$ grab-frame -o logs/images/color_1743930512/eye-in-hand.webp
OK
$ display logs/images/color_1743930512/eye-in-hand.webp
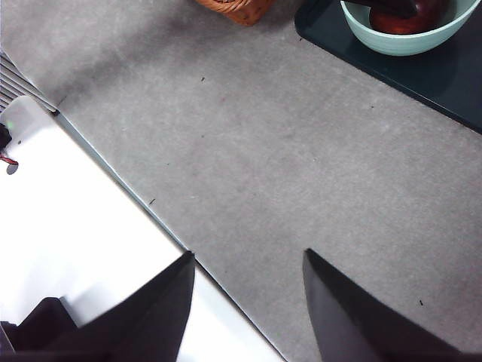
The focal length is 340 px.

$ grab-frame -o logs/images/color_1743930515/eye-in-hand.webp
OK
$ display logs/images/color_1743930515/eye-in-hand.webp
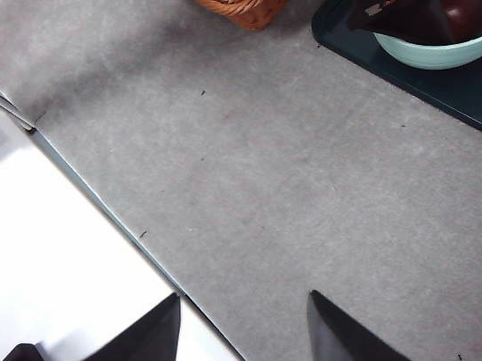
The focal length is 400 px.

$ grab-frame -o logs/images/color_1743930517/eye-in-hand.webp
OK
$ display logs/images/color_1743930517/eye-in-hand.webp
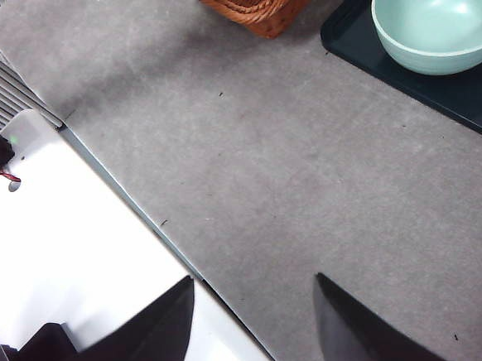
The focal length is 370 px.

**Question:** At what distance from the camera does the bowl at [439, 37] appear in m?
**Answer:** 0.360

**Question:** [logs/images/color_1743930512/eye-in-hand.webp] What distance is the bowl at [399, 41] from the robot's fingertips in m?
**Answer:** 0.255

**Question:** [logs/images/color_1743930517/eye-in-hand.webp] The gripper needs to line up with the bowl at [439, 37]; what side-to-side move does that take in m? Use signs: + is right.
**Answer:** 0.181

